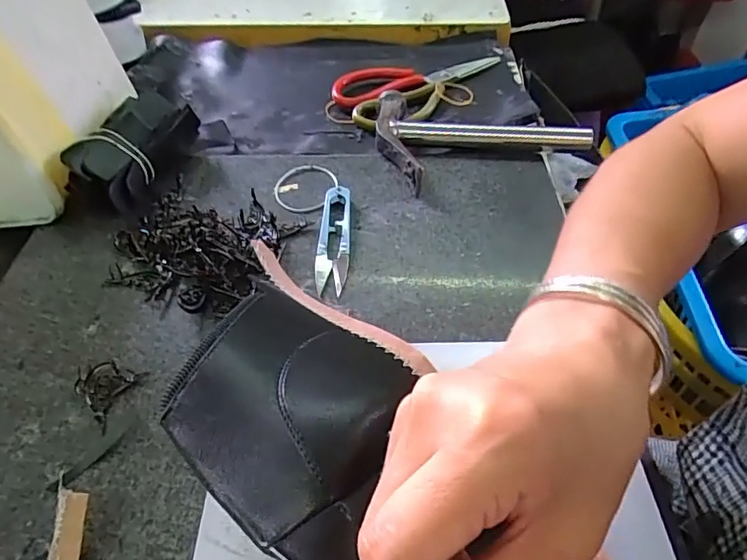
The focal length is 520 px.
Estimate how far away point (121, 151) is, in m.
0.389
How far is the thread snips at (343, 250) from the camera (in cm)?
37.8
